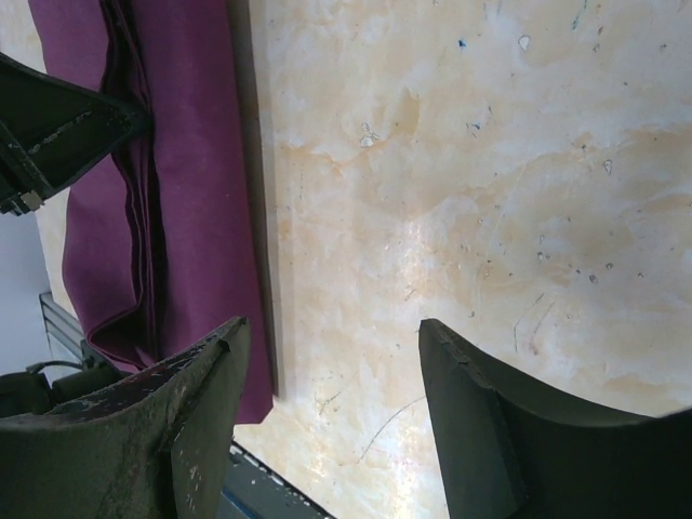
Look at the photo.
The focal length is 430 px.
fingertips to the purple cloth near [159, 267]: 176 mm.
